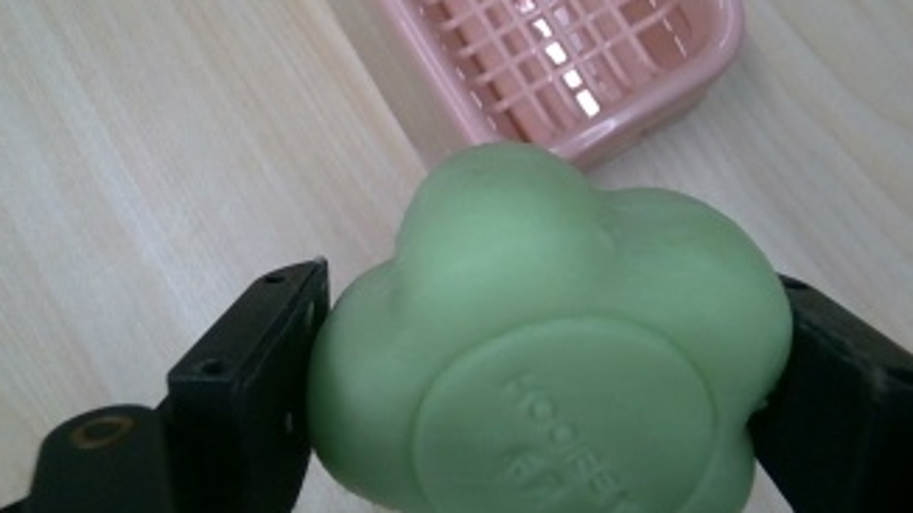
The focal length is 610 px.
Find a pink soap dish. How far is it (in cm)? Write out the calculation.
Pixel: (544, 29)
Endpoints: (354, 42), (737, 42)
Size in the image = 737 - 354 = 383 px
Physical size ≈ 11.6 cm
Depth = focal length · physical size / size in the image = 610 · 11.6 / 383 = 18.5 cm
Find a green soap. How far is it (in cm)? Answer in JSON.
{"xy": [550, 360], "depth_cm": 6.9}
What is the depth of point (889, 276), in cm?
18.9
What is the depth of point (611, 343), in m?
0.069
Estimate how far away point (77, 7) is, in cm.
20.3
